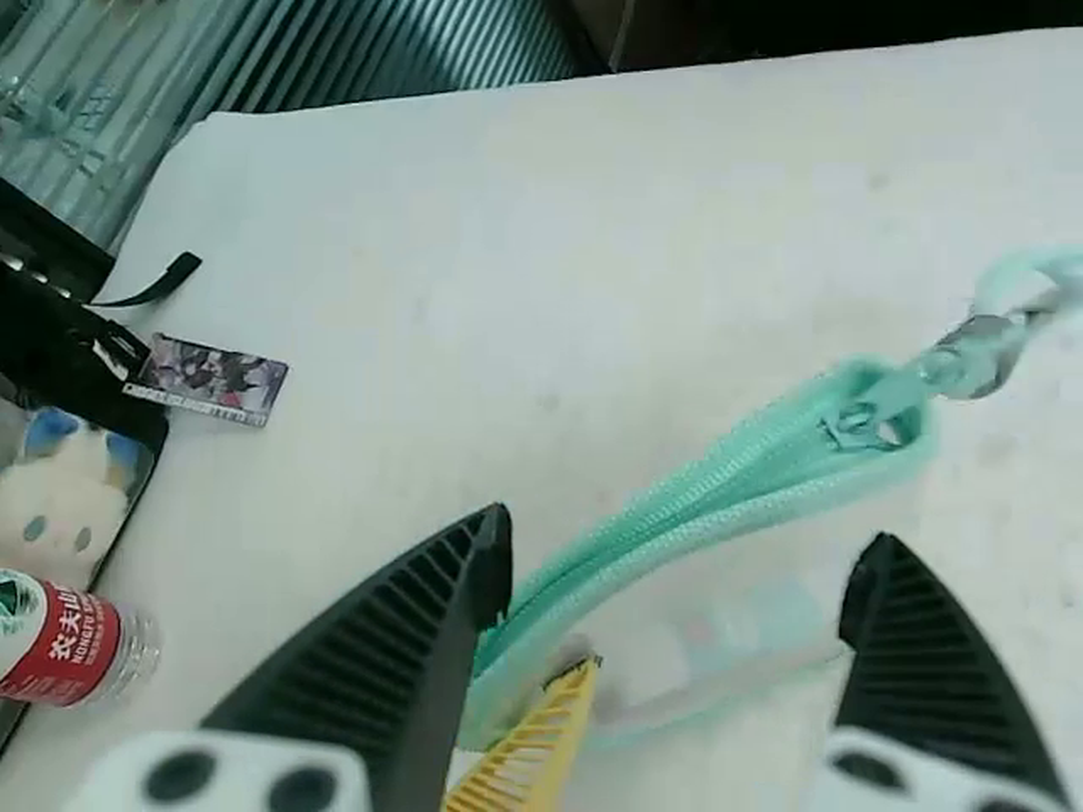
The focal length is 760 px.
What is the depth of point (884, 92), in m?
0.452
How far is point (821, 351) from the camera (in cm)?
40.2
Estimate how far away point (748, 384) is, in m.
0.410
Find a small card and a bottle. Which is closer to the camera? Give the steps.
Small card: at (210, 374), depth ≈ 55.3 cm
Bottle: at (68, 645), depth ≈ 42.3 cm
Depths: 42.3 < 55.3
Answer: bottle
